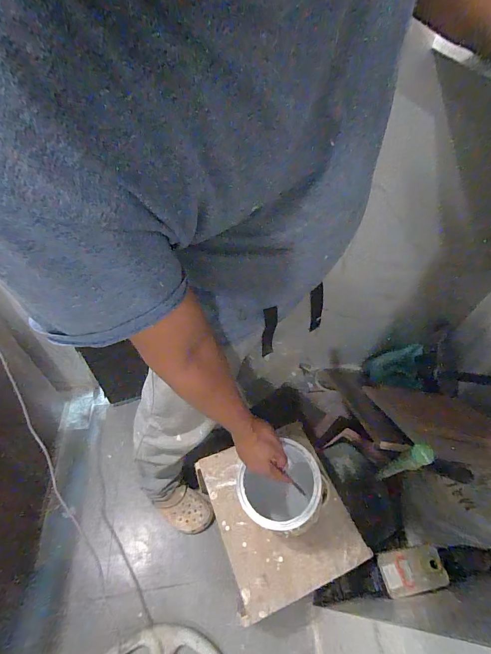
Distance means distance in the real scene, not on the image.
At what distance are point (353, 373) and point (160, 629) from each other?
3.415 feet

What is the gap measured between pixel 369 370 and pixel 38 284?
51.01 inches

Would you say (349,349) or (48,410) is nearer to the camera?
(48,410)

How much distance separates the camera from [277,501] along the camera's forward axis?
2.615 ft

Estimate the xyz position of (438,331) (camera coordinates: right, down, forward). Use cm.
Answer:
(71.3, 1.7, 117.9)

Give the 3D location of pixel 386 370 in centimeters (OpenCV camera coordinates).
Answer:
(55.8, 17.0, 126.2)

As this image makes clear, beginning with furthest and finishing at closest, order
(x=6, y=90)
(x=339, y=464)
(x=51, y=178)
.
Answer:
(x=339, y=464) > (x=51, y=178) > (x=6, y=90)

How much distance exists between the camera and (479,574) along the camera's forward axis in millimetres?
745

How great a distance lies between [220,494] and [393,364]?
82.8cm

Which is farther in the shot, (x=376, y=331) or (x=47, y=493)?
(x=376, y=331)

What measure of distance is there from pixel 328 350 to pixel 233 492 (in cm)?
80.5

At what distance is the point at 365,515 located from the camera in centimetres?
101.9

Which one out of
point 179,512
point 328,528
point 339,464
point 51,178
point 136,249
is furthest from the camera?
point 339,464

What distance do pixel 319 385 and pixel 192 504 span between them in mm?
677

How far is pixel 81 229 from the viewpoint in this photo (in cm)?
17.4

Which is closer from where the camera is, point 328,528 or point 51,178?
point 51,178

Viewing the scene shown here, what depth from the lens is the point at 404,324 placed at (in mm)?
1267

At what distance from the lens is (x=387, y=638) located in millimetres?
531

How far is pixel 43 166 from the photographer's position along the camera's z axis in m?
0.15

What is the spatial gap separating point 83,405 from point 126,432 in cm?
20.6

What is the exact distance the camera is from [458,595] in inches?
29.38

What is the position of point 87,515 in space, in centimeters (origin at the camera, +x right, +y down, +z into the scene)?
(-51.5, 61.4, 104.0)

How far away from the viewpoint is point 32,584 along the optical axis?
879mm
